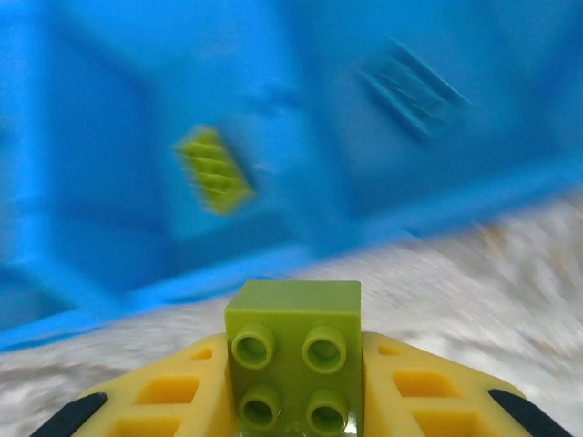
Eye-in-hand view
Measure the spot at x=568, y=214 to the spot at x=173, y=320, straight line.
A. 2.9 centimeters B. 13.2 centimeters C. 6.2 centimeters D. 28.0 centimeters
D. 28.0 centimeters
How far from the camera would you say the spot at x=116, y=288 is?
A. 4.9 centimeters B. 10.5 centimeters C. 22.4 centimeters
C. 22.4 centimeters
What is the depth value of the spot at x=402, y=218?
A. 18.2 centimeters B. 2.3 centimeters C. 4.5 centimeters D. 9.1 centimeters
A. 18.2 centimeters
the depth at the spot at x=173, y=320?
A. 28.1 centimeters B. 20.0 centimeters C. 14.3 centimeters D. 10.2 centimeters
A. 28.1 centimeters
